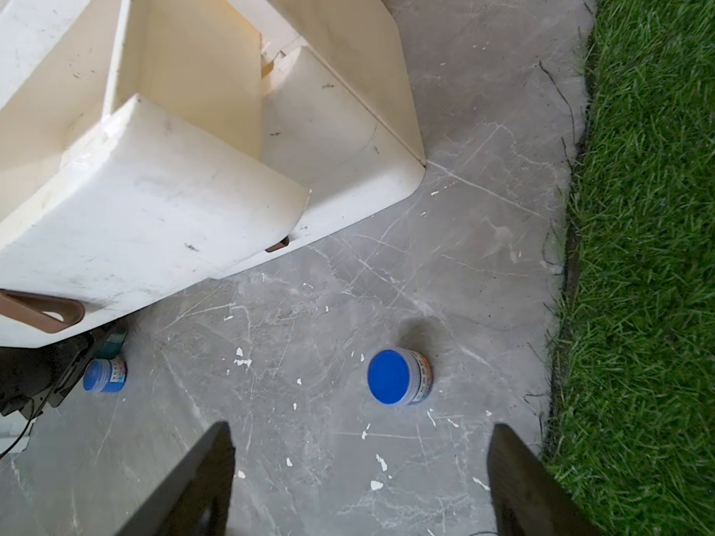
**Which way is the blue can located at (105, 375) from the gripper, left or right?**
It's left for the blue can located at (105, 375).

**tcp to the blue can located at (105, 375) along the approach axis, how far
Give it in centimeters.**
About 25 cm.

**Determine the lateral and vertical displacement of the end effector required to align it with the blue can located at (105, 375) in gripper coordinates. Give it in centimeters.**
The gripper should go 27 cm to the left and 25 cm down.

